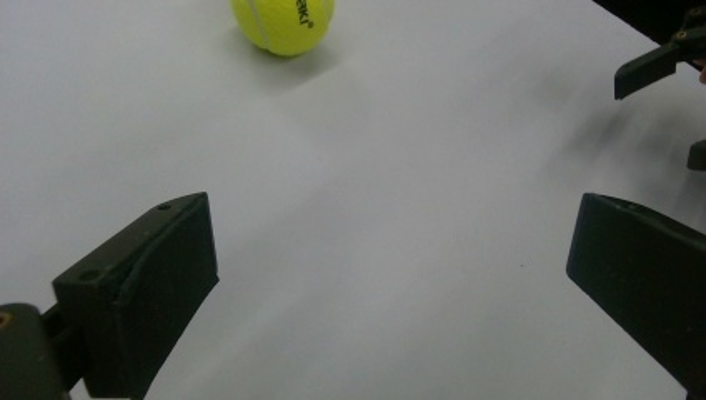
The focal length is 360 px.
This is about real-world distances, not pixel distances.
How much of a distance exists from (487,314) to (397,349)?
0.189 feet

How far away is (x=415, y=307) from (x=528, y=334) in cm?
6.8

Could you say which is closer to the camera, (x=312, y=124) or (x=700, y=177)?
(x=312, y=124)

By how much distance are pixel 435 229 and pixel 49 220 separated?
20.1cm

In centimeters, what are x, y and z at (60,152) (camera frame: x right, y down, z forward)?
(-15.3, -2.5, 18.8)

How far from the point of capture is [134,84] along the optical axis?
0.712 ft

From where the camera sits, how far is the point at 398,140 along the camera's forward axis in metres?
0.244

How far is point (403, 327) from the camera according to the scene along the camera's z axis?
18.7 centimetres

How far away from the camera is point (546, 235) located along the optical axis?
0.238m

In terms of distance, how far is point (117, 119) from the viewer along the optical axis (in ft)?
0.668

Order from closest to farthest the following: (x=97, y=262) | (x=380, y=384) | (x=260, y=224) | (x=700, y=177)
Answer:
(x=97, y=262) → (x=380, y=384) → (x=260, y=224) → (x=700, y=177)

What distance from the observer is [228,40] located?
0.251 metres

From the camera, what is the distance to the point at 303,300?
18.2 centimetres

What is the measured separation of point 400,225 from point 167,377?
0.452 feet

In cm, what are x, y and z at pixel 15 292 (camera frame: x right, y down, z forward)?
(-14.6, 4.0, 15.5)

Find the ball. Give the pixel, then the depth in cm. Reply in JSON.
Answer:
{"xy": [283, 24], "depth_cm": 21.4}

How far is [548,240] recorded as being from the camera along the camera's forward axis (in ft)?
0.774

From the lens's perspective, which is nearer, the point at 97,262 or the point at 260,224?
the point at 97,262
